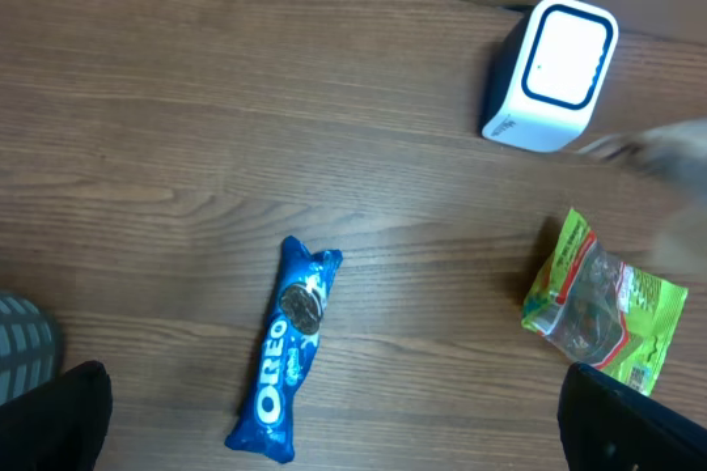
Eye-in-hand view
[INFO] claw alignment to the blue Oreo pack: Left by 5.6 cm, down by 23.5 cm.
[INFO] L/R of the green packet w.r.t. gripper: Right.
